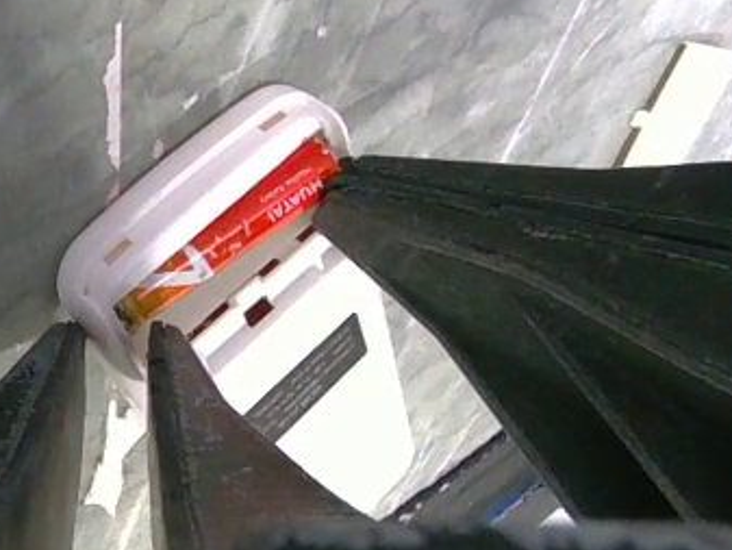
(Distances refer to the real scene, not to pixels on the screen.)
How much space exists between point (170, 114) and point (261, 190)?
0.76 inches

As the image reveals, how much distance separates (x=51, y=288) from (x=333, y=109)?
56mm

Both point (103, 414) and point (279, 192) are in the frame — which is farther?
point (103, 414)

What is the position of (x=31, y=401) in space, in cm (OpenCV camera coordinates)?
(-3.7, 1.4, 9.9)

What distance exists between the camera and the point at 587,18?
0.235 metres

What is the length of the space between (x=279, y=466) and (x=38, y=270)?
6.8 cm

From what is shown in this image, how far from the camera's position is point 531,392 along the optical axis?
0.155 metres

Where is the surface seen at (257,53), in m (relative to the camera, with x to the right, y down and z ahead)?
(-0.018, -0.036, 0.151)

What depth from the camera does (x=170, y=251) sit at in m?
0.144

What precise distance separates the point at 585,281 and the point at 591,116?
15.6 centimetres

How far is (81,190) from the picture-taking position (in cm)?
13.7

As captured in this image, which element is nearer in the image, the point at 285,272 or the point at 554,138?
the point at 285,272

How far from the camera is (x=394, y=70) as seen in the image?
0.607 ft

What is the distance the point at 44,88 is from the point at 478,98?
0.117m

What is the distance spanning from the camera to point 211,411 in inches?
4.00

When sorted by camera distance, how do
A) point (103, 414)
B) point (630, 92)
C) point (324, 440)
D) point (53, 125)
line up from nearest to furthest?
point (53, 125) → point (103, 414) → point (324, 440) → point (630, 92)

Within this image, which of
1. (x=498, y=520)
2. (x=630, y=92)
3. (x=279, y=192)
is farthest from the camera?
(x=498, y=520)

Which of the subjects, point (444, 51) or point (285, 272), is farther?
point (444, 51)

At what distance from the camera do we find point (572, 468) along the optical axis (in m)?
0.154

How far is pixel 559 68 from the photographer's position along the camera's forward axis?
23.9 cm

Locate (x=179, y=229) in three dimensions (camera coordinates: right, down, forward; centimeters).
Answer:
(-2.9, -0.7, 14.3)

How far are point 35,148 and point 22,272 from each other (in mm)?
22

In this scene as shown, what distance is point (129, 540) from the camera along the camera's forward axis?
0.211m
